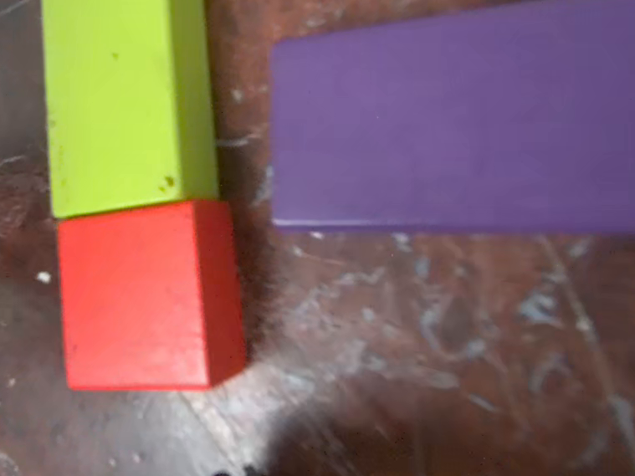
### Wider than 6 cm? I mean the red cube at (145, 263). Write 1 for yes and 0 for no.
0

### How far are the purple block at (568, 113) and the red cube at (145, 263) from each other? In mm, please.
Around 68 mm, point to point.

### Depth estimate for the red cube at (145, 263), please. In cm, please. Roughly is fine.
Looks like 10 cm.

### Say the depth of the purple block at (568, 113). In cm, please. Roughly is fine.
The camera is 7 cm from the purple block at (568, 113).

